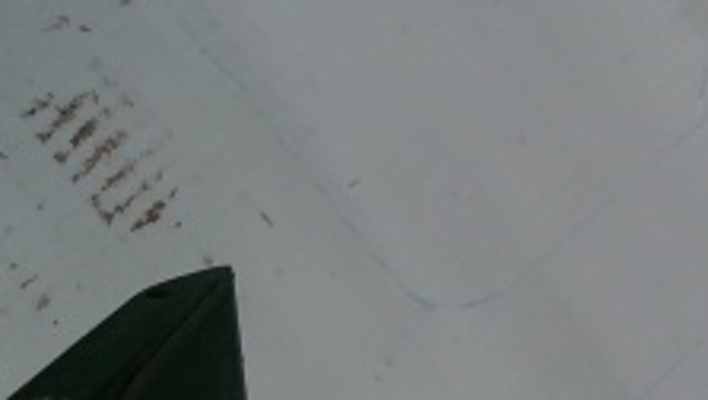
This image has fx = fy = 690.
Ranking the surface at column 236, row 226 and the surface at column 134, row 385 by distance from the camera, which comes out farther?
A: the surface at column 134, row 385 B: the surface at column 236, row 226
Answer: B
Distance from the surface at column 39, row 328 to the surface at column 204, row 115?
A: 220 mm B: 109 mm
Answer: B
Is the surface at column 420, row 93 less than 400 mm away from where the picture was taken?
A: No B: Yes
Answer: B
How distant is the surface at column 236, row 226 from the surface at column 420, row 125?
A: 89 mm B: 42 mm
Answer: A
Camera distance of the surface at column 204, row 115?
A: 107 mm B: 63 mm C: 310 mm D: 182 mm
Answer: C
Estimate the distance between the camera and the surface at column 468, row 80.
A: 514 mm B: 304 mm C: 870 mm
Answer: B
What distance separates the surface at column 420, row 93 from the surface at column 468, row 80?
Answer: 22 mm
